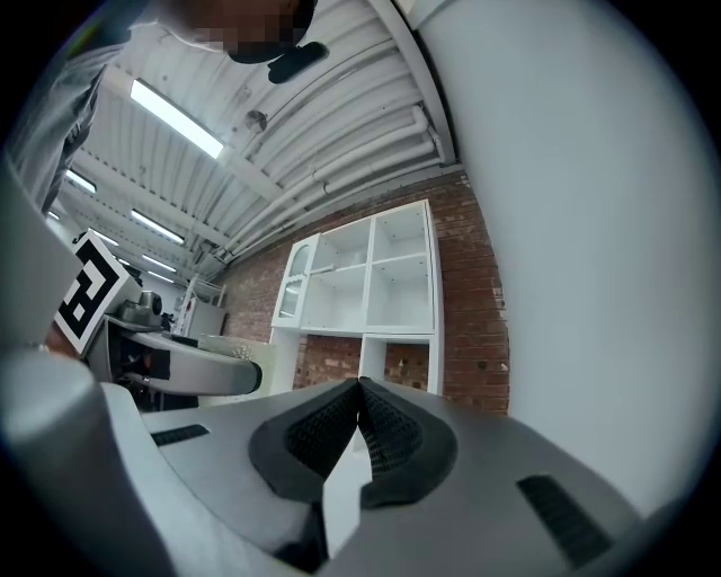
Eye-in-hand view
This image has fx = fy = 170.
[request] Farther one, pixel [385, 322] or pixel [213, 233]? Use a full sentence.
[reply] Of the pair pixel [385, 322] and pixel [213, 233], the one farther out is pixel [213, 233].
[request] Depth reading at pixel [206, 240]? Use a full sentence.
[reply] Pixel [206, 240] sits 2.75 m from the camera.
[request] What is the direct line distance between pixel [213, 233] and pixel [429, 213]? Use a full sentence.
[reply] Pixel [213, 233] and pixel [429, 213] are 3.69 m apart.
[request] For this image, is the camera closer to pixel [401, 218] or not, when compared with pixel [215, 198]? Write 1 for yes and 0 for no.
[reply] 1
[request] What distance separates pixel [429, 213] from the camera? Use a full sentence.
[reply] The depth of pixel [429, 213] is 0.74 m.
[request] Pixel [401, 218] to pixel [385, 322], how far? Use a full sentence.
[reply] distance from pixel [401, 218] to pixel [385, 322] is roughly 0.57 m
